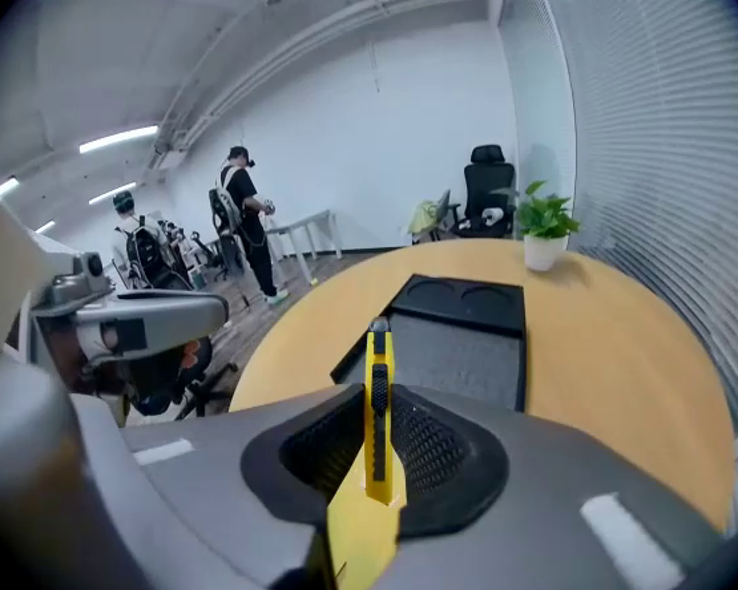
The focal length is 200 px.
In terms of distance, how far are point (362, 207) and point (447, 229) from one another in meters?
1.18

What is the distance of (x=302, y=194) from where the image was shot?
2.72m

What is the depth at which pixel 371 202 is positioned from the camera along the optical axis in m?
2.42

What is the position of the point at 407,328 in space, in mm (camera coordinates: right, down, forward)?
(54, 48, 280)

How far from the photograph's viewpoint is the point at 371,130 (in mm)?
1898

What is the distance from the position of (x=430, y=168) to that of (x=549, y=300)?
2.12m

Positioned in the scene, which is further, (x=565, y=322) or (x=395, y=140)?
(x=395, y=140)

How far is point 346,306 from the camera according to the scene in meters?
0.48

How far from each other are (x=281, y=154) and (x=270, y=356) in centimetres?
321.9

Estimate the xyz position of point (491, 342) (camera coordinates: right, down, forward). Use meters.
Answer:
(0.152, 0.061, 0.225)

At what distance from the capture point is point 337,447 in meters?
0.08

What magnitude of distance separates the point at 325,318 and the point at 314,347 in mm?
89

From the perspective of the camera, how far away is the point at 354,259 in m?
2.75

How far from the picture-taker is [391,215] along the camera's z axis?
241.2cm

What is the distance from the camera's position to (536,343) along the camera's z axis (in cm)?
26.8

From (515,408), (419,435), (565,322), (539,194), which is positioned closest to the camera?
(419,435)

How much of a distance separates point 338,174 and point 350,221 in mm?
647

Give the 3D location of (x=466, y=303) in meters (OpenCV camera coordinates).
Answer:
(0.141, 0.014, 0.274)

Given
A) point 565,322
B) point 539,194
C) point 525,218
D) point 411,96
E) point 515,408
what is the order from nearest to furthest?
point 515,408 → point 565,322 → point 525,218 → point 539,194 → point 411,96

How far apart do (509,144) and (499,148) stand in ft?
0.60

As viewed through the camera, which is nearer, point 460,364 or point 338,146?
point 460,364

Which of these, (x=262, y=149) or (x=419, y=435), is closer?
(x=419, y=435)

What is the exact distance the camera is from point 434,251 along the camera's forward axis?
0.65m
